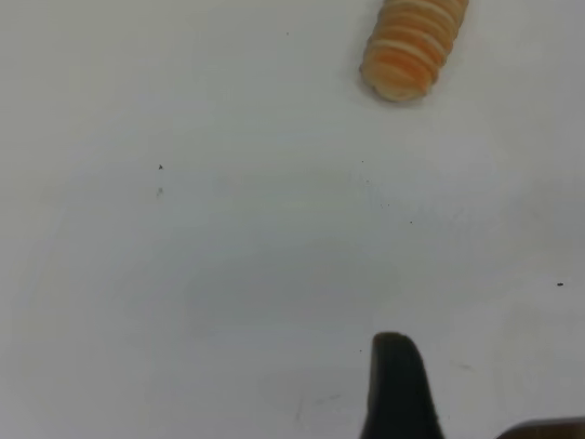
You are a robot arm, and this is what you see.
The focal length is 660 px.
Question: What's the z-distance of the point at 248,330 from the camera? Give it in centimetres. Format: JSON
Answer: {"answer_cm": 44.7}

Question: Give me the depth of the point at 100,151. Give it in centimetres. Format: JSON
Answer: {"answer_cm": 51.6}

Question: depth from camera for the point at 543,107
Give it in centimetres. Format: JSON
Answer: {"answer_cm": 52.3}

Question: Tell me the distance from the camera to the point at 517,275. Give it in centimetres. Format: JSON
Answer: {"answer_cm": 46.0}

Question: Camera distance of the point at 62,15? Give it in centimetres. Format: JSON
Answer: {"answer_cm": 58.1}

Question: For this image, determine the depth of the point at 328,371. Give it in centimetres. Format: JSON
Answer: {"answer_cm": 43.3}

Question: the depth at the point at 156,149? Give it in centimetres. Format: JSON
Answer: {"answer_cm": 51.6}

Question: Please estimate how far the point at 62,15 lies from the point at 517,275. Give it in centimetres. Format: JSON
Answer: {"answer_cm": 43.2}

